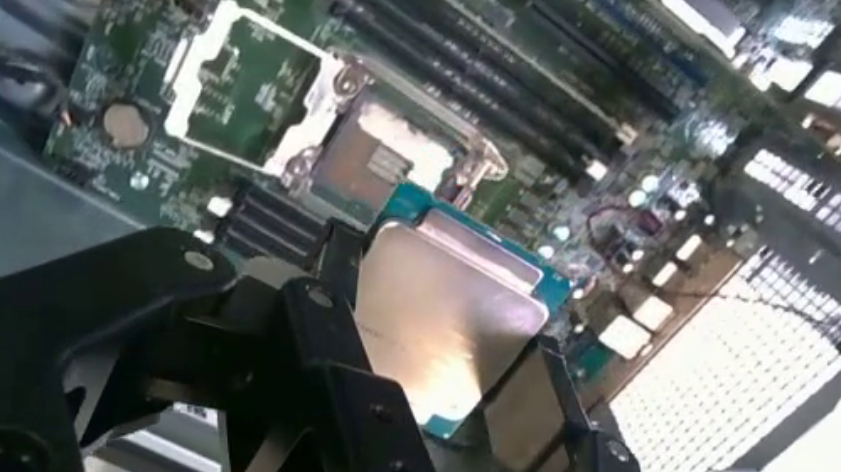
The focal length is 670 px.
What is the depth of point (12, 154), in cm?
31.7
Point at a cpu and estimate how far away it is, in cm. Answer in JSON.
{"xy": [444, 321], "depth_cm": 13.9}
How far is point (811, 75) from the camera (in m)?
0.310
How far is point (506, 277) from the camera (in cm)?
13.6
